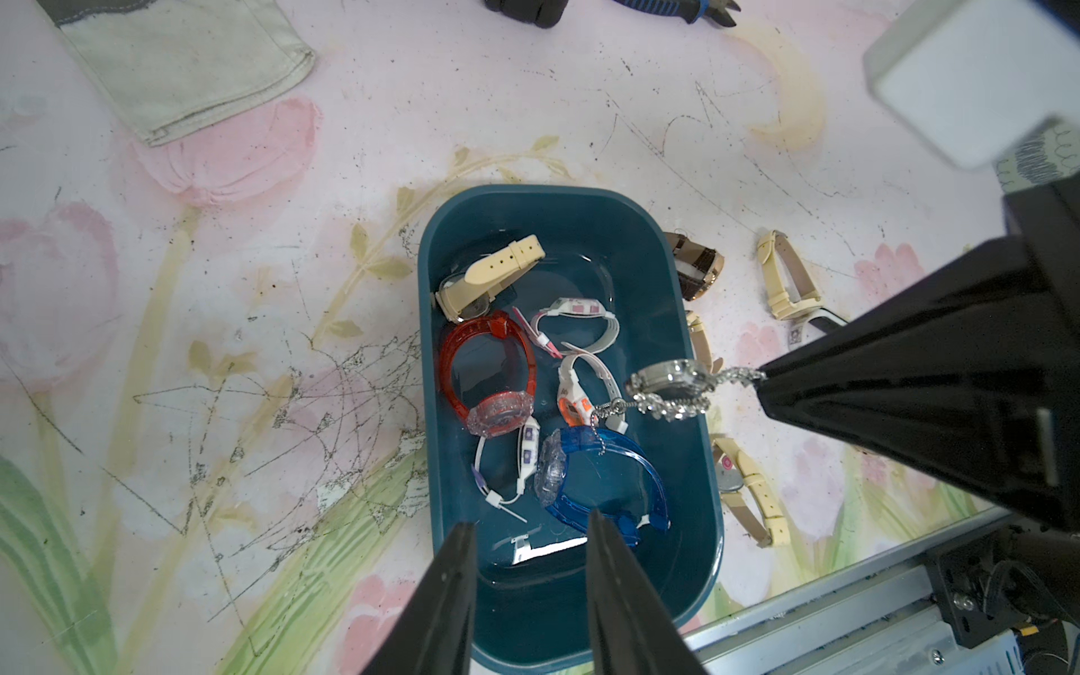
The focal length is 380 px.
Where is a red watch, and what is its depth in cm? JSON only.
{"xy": [500, 413], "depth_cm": 21.9}
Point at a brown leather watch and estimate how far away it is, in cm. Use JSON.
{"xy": [699, 259], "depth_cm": 32.7}
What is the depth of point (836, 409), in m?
0.14
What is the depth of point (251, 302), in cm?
24.1
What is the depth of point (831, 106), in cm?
43.5
